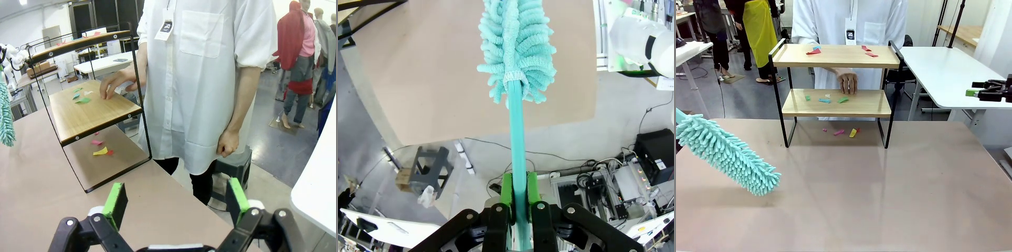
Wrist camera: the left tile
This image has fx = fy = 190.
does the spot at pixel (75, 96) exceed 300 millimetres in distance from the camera Yes
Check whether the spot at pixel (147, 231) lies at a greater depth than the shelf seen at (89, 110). No
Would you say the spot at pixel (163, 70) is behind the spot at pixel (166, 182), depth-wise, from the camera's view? Yes
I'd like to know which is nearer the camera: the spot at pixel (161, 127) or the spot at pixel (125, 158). That would be the spot at pixel (125, 158).
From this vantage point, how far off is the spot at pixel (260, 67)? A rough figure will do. The camera is 438 millimetres from the spot at pixel (260, 67).
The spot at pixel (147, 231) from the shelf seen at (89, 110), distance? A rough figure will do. 327 millimetres or so.
